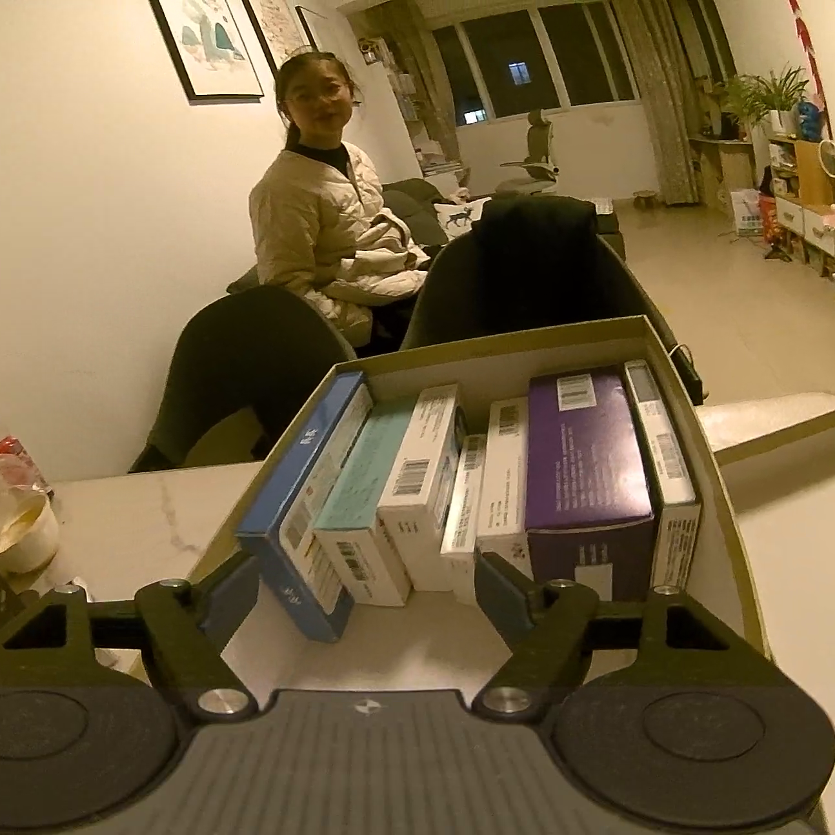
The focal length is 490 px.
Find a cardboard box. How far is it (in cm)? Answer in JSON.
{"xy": [353, 537], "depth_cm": 27.9}
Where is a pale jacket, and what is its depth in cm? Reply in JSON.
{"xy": [328, 240], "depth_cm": 100.6}
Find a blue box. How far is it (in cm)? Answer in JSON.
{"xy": [277, 531], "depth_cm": 25.8}
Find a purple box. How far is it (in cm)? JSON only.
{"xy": [589, 523], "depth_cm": 21.2}
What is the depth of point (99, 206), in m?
0.919
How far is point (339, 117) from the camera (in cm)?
90.4
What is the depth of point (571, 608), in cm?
8.0
